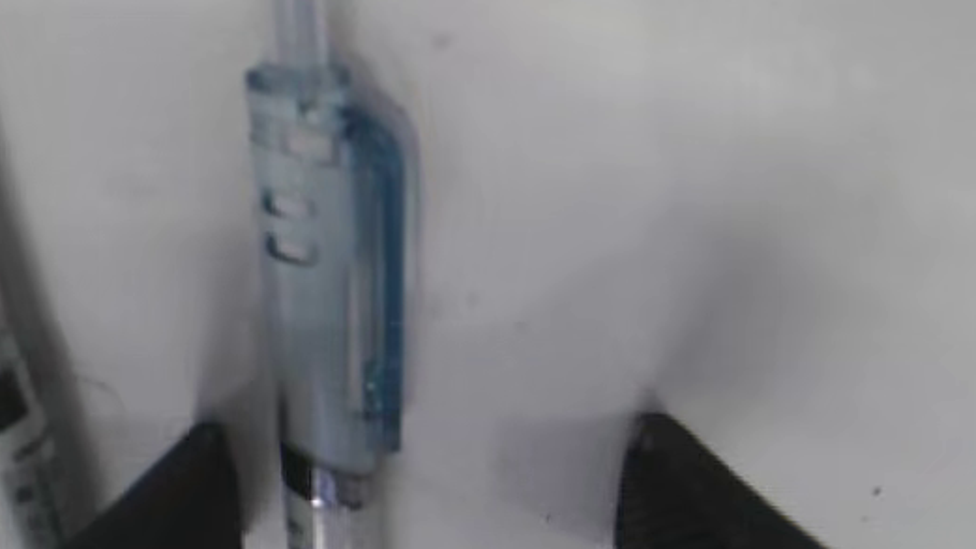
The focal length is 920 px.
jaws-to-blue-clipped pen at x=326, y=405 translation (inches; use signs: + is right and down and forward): (-0.4, -0.5, -0.4)
